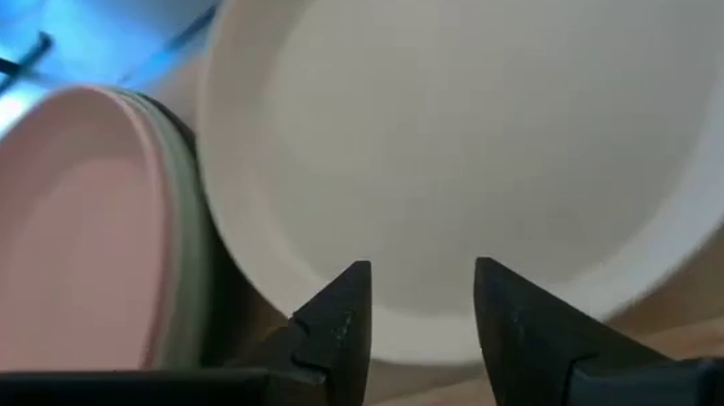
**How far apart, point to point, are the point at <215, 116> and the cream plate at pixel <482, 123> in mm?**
111 millimeters

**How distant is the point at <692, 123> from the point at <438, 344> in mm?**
98 millimeters

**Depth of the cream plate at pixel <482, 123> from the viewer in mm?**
159 millimeters

